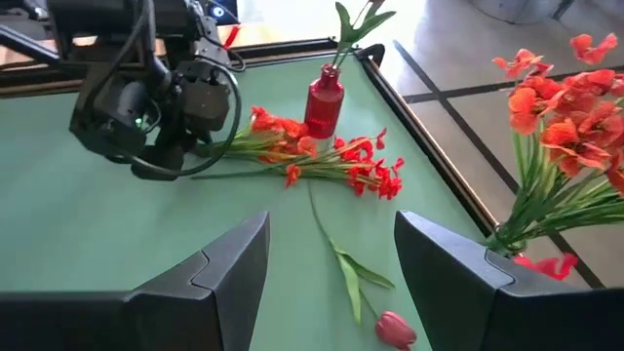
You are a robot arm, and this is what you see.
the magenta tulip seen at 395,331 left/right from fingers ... 3.5 inches to the right.
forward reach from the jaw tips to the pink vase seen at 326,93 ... 16.7 inches.
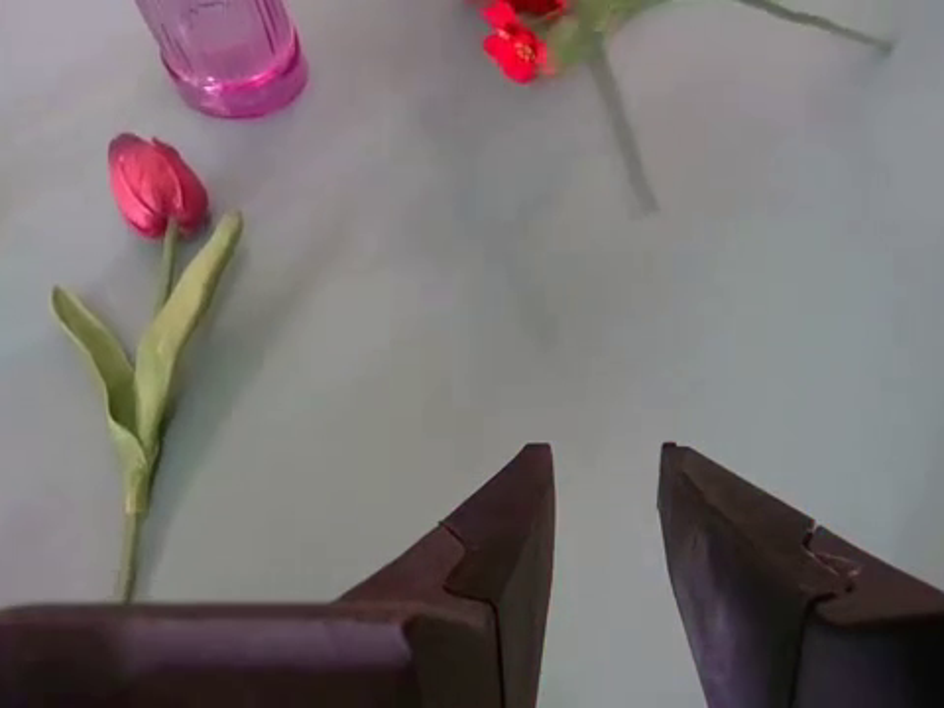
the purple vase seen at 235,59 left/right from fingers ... 6.2 inches to the left.
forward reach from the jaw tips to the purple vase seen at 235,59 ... 8.9 inches.
